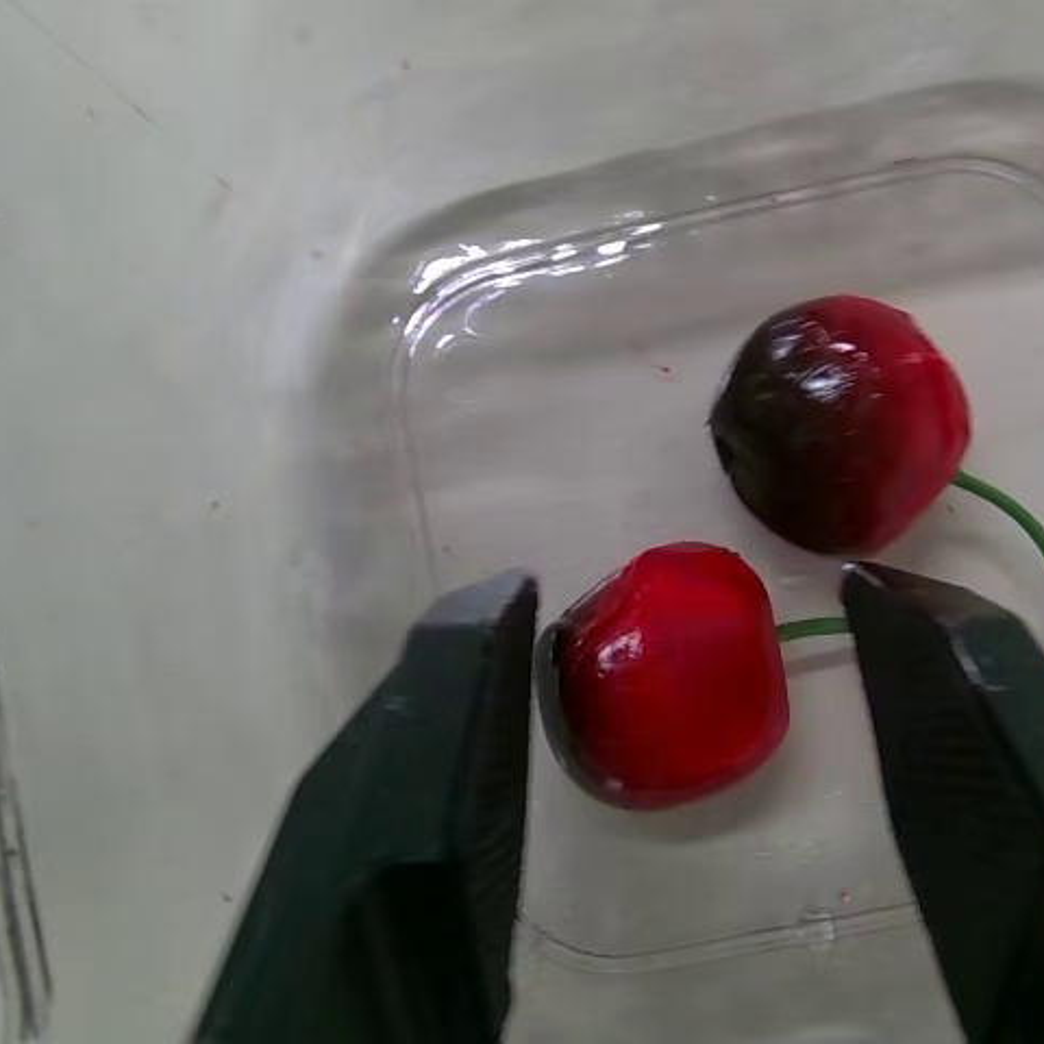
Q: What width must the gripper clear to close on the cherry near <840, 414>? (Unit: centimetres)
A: 3.1
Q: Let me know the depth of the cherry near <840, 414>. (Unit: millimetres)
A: 105
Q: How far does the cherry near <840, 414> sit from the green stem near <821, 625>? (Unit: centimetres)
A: 3.1
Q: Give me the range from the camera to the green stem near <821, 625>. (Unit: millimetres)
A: 119
